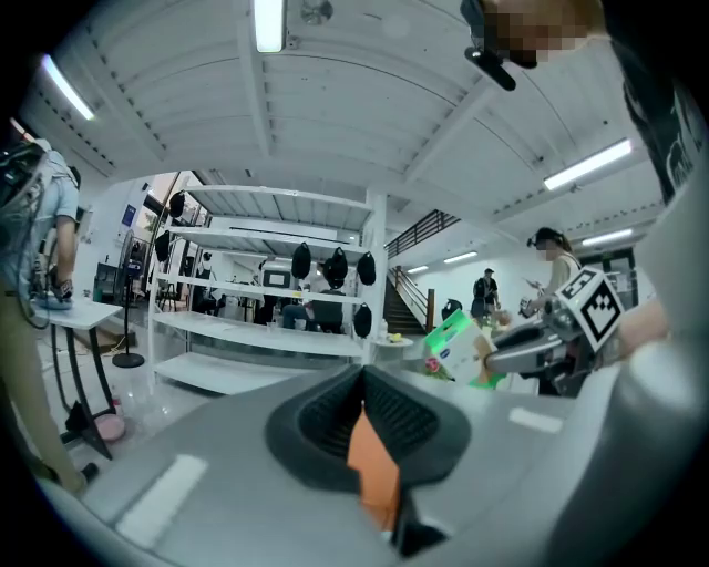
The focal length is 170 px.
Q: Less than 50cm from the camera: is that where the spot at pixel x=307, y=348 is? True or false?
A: False
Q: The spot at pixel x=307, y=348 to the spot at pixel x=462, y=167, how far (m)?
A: 2.799m
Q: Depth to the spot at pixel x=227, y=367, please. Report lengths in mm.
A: 1346mm
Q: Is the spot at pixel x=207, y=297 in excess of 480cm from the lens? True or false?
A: False
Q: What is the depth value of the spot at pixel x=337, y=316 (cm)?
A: 197.3cm
